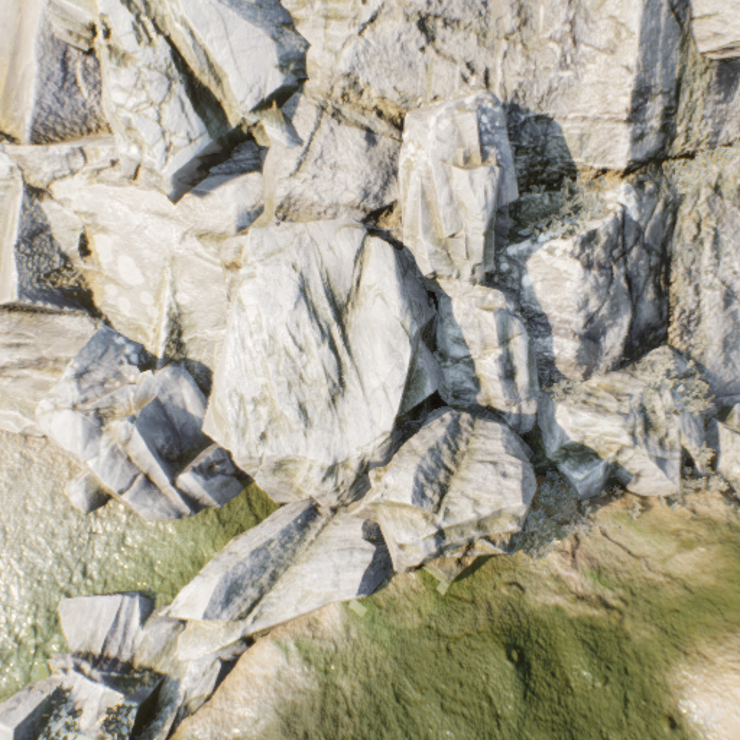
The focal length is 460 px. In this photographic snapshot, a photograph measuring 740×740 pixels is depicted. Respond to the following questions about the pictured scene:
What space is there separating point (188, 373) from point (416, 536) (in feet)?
22.5

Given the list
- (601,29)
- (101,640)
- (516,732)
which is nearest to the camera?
(516,732)

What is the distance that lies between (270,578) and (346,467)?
10.0 ft

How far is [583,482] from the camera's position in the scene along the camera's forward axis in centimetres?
1085

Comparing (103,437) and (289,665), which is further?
(103,437)

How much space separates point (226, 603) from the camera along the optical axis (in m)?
10.7

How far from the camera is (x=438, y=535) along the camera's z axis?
970cm

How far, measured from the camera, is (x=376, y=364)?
10552 millimetres

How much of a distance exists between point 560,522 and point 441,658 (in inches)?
162

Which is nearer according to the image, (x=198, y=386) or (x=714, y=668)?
(x=714, y=668)

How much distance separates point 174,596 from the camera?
11.4 metres

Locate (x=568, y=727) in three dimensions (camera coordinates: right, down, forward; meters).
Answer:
(3.71, 6.58, 8.80)

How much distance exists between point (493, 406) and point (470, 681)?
5753 millimetres

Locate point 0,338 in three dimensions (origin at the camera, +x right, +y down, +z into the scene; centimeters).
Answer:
(-949, -86, 1250)

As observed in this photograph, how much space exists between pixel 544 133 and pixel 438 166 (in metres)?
3.25

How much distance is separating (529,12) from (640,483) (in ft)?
37.8

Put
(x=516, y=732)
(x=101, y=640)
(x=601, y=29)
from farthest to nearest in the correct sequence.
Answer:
1. (x=101, y=640)
2. (x=601, y=29)
3. (x=516, y=732)

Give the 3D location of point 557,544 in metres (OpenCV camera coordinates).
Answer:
(4.45, 4.08, 10.98)

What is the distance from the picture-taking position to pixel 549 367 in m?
11.8

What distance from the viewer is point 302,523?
11.7m

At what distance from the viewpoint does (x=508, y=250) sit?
11.0 meters

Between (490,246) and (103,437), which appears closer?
(490,246)

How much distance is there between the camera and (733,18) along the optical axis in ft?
31.3
